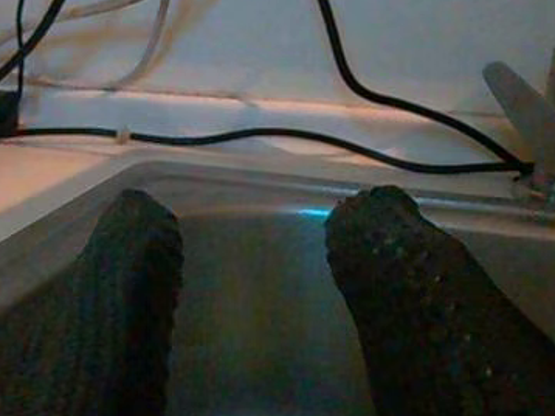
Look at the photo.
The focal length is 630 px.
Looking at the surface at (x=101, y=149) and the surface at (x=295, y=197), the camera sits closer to the surface at (x=295, y=197).
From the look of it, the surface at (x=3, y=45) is forty-seven centimetres from the camera.
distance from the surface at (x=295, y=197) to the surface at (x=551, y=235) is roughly fourteen centimetres
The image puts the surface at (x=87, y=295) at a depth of seven centimetres.
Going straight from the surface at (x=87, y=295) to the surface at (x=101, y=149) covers thirty-nine centimetres.
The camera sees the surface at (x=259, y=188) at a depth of thirty-eight centimetres.
